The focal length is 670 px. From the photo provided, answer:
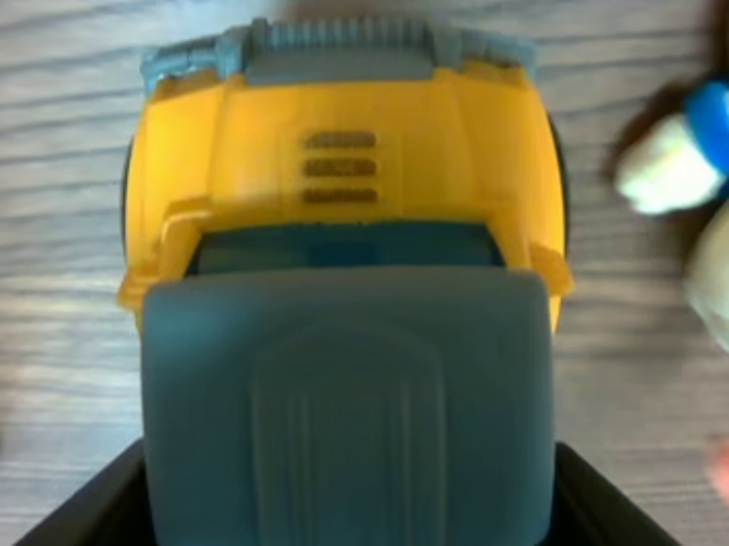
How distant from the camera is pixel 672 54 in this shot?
0.580 feet

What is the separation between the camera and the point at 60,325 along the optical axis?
0.674 feet

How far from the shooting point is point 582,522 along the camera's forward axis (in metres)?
0.07

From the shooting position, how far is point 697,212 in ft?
0.65

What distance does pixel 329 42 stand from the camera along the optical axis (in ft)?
0.26

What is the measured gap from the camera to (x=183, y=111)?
7.7 cm

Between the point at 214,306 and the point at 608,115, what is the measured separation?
0.15 m

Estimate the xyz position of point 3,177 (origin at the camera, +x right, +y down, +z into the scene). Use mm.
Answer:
(-103, -27, 185)

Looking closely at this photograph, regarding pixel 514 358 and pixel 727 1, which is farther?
pixel 727 1

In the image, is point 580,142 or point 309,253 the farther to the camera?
point 580,142

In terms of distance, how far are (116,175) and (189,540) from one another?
0.466 feet

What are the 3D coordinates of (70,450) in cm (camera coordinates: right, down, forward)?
(-9.9, 6.0, 22.5)

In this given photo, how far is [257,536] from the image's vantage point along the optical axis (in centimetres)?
6.5

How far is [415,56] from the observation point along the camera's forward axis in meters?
0.08

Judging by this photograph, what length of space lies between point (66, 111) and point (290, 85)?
129mm

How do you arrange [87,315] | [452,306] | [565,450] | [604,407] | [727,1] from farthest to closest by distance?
[604,407] → [87,315] → [727,1] → [565,450] → [452,306]

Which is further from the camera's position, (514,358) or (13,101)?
(13,101)

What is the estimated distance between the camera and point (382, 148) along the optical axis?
0.07 m

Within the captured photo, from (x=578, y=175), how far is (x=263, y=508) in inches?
6.04

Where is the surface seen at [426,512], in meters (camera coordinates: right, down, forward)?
(0.006, 0.023, 0.065)

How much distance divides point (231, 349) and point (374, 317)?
1.3cm

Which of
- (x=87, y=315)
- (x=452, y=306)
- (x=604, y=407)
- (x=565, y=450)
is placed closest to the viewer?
(x=452, y=306)
